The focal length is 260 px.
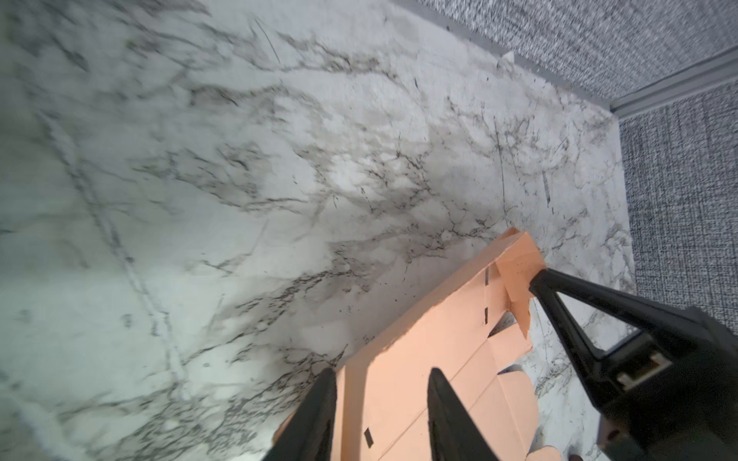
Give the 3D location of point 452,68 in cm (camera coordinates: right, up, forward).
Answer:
(7.7, 15.9, 26.4)

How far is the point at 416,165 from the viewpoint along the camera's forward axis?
0.231 m

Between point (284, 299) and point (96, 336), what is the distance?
8.7cm

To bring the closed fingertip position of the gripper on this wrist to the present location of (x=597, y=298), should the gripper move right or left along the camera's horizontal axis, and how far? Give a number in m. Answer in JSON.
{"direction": "right", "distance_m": 0.124}

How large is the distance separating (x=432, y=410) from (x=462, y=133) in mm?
245

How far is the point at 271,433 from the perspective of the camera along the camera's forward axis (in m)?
0.158

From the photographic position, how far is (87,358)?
121 mm

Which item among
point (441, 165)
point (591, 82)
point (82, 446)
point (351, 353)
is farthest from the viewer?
point (591, 82)

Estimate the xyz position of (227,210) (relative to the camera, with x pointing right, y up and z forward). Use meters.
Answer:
(-0.090, 0.014, 0.155)

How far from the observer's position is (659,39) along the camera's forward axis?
0.378 meters

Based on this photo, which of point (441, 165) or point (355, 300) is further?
point (441, 165)

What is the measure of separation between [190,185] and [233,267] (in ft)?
0.162

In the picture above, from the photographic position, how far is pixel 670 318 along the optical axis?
4.76 inches

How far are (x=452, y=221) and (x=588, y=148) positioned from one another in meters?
0.338

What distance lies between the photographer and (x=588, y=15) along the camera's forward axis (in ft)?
1.071

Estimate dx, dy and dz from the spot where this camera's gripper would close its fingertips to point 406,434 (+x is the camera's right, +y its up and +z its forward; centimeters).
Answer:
(2.1, -8.5, 9.1)

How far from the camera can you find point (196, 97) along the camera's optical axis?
151 millimetres

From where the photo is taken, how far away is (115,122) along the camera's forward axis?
0.133m

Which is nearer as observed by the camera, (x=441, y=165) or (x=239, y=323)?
(x=239, y=323)

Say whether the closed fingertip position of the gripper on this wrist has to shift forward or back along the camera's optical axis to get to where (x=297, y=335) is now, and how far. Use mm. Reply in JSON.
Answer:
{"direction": "forward", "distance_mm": 75}

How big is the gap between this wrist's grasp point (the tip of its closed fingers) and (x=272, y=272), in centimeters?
10.1

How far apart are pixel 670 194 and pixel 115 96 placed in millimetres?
782

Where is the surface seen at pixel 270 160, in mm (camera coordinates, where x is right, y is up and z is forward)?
(-70, 46, 169)

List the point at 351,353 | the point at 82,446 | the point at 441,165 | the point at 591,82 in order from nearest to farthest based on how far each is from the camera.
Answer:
the point at 82,446
the point at 351,353
the point at 441,165
the point at 591,82

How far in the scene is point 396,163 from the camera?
220 mm

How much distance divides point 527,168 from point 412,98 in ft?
0.595

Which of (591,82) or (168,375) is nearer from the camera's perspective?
(168,375)
